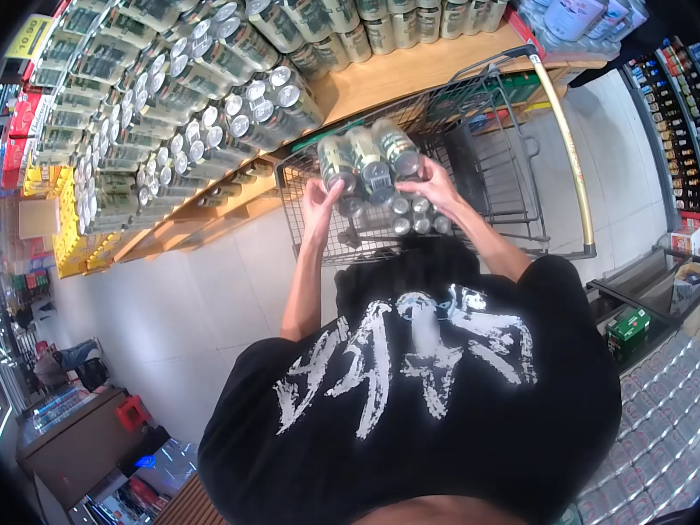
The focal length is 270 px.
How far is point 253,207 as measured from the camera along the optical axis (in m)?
1.422

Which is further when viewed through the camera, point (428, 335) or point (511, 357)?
point (428, 335)

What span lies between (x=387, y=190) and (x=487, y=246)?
0.225m

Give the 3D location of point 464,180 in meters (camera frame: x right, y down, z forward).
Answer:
(0.347, -0.250, 0.735)

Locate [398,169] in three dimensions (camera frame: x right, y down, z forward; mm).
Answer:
(92, -179, 489)

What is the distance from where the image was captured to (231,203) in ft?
3.551

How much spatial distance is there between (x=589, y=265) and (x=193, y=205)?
2067 millimetres

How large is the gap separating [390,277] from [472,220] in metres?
0.201

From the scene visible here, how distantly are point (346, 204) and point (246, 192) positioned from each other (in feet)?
2.319

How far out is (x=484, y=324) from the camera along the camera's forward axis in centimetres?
30.3

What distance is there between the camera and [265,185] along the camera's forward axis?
1067mm

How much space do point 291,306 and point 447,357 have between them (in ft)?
0.957

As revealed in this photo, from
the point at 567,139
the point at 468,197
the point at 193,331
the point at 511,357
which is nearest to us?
the point at 511,357

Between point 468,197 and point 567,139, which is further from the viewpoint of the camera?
point 468,197

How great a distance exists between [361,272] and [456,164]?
0.462 metres

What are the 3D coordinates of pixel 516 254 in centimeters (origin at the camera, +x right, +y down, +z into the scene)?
(28.4, -1.4, 39.5)

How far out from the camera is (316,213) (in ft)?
1.577

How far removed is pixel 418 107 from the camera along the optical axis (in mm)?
663

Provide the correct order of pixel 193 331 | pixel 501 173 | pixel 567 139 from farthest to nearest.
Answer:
pixel 193 331 > pixel 501 173 > pixel 567 139

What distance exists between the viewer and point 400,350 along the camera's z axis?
0.970 feet

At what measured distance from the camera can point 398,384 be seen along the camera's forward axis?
9.83 inches

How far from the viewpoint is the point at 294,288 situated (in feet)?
1.568
